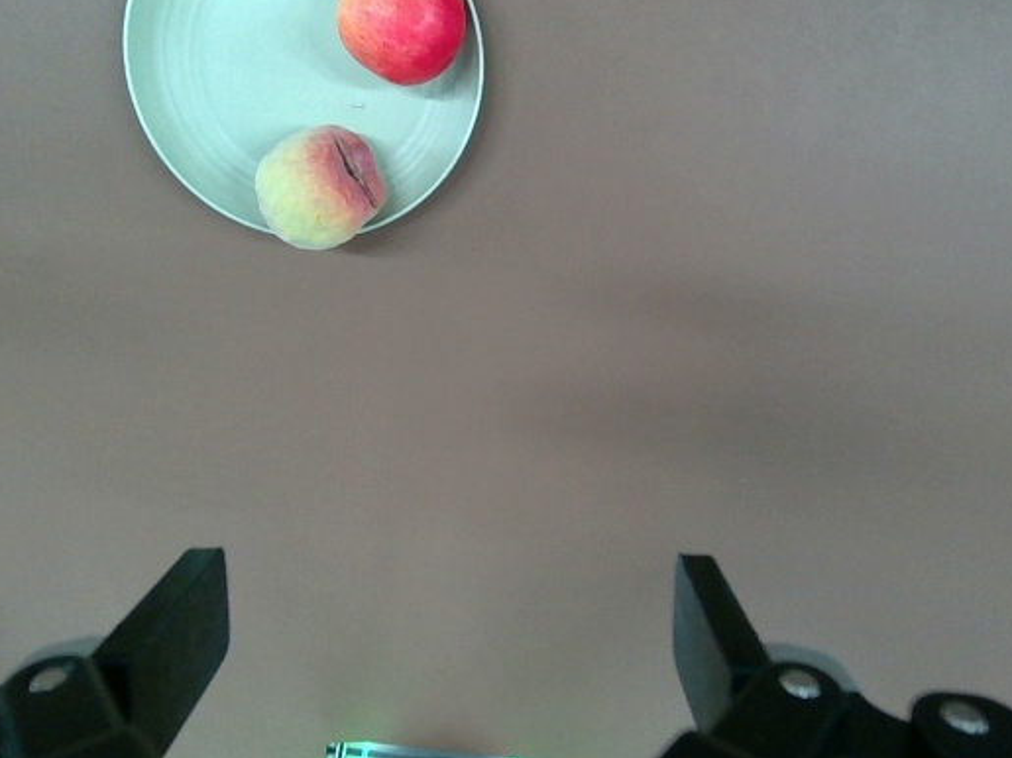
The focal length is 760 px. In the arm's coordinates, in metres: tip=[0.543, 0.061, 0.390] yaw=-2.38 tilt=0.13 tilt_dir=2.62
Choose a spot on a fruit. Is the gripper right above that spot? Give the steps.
Fruit: at (399, 2)
Spot straight below the gripper: (465, 244)
Gap right in the picture ≈ -0.033 m
Gap up in the picture ≈ 0.153 m
Picture right, in the arm's axes = (cos(yaw), sin(yaw)) = (cos(-2.38), sin(-2.38)) = (-0.724, -0.690)
Picture up, in the arm's axes = (-sin(yaw), cos(yaw)) = (0.690, -0.724)
Move = gap right * picture right + gap up * picture up = -0.033 * (-0.724, -0.690) + 0.153 * (0.690, -0.724) = (0.129, -0.088) m
Goal = tip + move = (0.543, 0.061) + (0.129, -0.088) = (0.672, -0.027) m
Length of the move = sqrt(0.129^2 + (-0.088)^2) = 0.156 m
Lined up (within 0.02 m)? 0.156 >= 0.02, so no
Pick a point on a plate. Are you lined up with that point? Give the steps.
Plate: at (238, 63)
Spot straight below the gripper: (465, 244)
Gap right in the picture ≈ -0.145 m
Gap up in the picture ≈ 0.125 m
Picture right, in the arm's axes = (cos(yaw), sin(yaw)) = (cos(-2.38), sin(-2.38)) = (-0.724, -0.690)
Picture up, in the arm's axes = (-sin(yaw), cos(yaw)) = (0.690, -0.724)
Move = gap right * picture right + gap up * picture up = -0.145 * (-0.724, -0.690) + 0.125 * (0.690, -0.724) = (0.191, 0.010) m
Goal = tip + move = (0.543, 0.061) + (0.191, 0.010) = (0.734, 0.071) m
Length of the move = sqrt(0.191^2 + 0.010^2) = 0.191 m
Lined up (within 0.02 m)? 0.191 >= 0.02, so no
